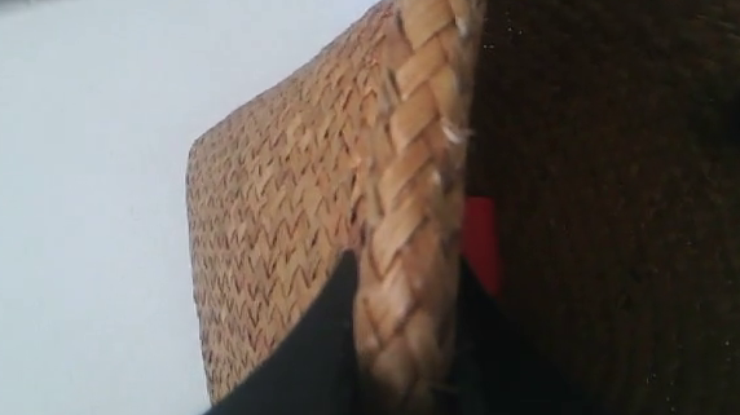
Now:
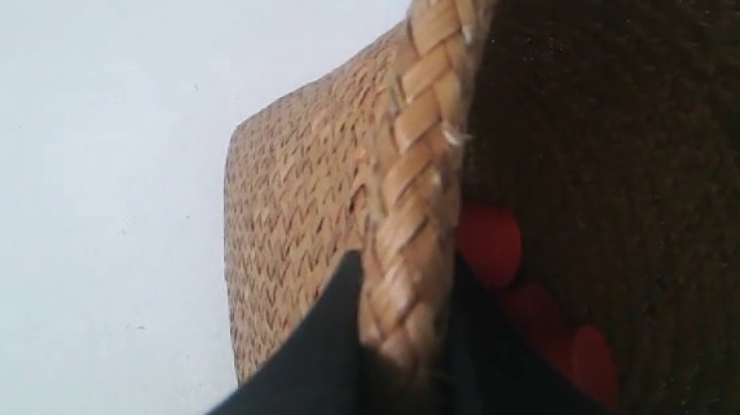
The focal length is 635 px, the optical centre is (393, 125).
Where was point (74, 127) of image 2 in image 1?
[12, 276]
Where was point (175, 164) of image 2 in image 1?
[111, 299]
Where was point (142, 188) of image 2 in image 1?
[81, 327]
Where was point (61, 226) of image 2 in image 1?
[6, 377]
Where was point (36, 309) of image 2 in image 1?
out of view
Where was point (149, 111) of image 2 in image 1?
[84, 250]
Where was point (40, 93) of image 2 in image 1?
out of view
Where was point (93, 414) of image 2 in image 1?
out of view
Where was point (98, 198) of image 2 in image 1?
[40, 344]
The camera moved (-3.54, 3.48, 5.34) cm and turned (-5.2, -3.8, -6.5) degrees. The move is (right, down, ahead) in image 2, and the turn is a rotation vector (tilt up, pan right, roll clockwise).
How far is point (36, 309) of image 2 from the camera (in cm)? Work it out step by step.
In image 1: out of view, so can't triangulate
Depth: about 36.7 cm
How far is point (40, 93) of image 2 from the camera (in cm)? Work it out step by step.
In image 1: out of view, so can't triangulate
Depth: about 46.1 cm
